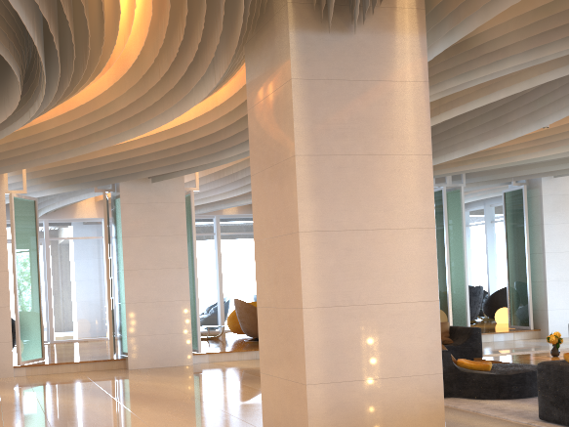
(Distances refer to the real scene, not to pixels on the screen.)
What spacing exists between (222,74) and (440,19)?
2132 millimetres

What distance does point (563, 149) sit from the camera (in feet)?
50.3

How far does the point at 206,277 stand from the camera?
80.3ft

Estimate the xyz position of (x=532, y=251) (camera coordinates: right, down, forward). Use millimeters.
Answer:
(5516, 864, 19578)

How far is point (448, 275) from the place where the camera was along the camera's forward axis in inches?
735

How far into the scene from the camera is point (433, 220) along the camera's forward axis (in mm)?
7505

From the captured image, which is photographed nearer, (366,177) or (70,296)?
(366,177)

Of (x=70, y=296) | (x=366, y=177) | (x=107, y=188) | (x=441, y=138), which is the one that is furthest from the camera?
(x=70, y=296)

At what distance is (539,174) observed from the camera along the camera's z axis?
19.1 m

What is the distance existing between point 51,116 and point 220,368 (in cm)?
570

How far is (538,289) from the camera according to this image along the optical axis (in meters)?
19.4

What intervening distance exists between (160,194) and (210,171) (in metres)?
1.86

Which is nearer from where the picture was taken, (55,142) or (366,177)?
(366,177)

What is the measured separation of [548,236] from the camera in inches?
756

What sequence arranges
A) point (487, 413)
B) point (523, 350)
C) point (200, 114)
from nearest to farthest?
point (487, 413) < point (200, 114) < point (523, 350)

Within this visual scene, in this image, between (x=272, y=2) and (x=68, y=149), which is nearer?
(x=272, y=2)

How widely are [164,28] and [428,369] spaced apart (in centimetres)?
394

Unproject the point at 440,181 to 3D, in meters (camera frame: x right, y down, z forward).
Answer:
(3.52, -0.71, 19.88)

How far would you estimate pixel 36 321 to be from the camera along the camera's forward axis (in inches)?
647

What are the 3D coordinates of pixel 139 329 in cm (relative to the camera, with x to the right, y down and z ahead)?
(-274, 218, 1609)

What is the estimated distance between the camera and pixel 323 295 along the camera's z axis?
23.3 feet

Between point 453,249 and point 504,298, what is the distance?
468cm

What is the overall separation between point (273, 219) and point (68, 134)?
5770mm
